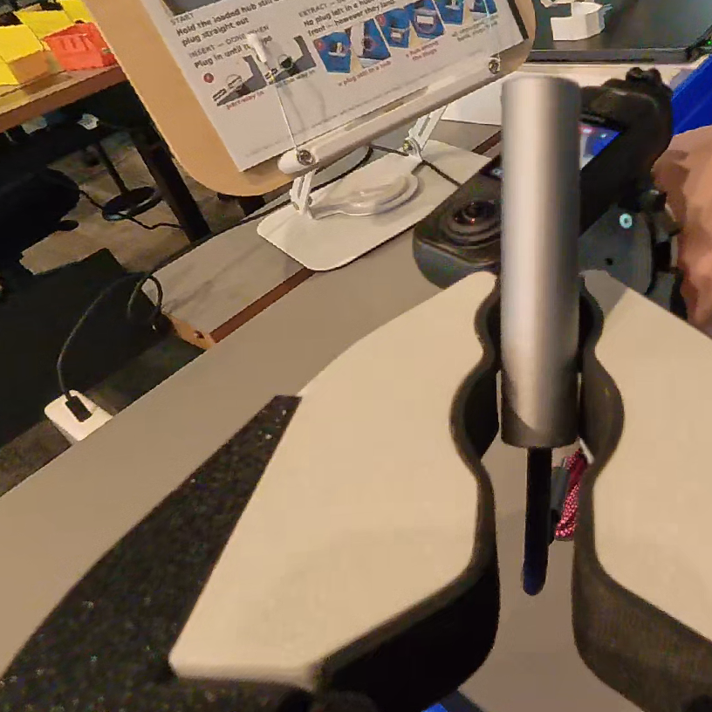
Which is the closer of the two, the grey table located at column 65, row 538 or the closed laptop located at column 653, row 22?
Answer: The grey table.
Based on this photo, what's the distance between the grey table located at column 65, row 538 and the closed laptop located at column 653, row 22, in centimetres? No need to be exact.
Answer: ~67 centimetres.
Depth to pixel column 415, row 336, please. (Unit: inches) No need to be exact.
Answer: ~4 inches.
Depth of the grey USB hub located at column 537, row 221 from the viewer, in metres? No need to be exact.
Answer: ~0.10 metres.
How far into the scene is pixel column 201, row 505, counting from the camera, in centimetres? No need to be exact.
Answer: ~9 centimetres.
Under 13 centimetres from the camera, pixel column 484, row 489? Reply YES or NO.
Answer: YES.
